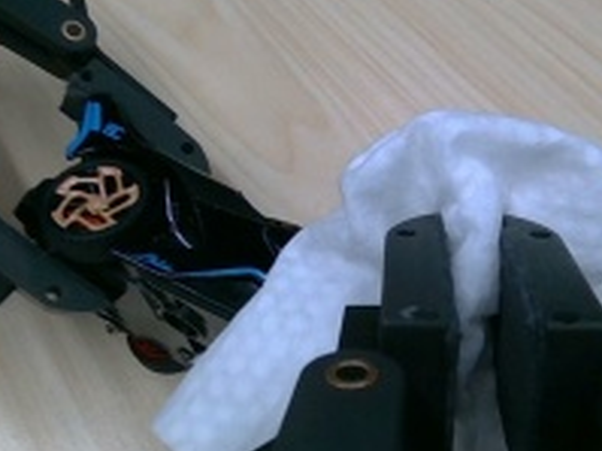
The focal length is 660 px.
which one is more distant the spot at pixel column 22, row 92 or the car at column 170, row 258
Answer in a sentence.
Comparing the car at column 170, row 258 and the spot at pixel column 22, row 92, the more distant object is the spot at pixel column 22, row 92.

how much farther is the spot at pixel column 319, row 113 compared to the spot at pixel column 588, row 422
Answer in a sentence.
Along the depth axis, the spot at pixel column 319, row 113 lies beyond the spot at pixel column 588, row 422 by 6.7 inches.

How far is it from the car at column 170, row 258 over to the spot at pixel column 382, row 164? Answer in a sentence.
The Euclidean distance from the car at column 170, row 258 to the spot at pixel column 382, row 164 measures 3.1 inches.

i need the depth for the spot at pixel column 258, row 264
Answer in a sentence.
The spot at pixel column 258, row 264 sits 6.3 inches from the camera.

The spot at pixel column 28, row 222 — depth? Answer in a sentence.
Seen from the camera, the spot at pixel column 28, row 222 lies at a depth of 6.3 inches.

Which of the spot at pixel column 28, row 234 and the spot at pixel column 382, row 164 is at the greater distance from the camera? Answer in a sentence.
Checking the spot at pixel column 28, row 234 against the spot at pixel column 382, row 164, the farther from the camera turns out to be the spot at pixel column 28, row 234.

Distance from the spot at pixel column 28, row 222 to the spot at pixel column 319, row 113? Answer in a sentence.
The 3D distance between the spot at pixel column 319, row 113 and the spot at pixel column 28, row 222 comes to 4.4 inches.

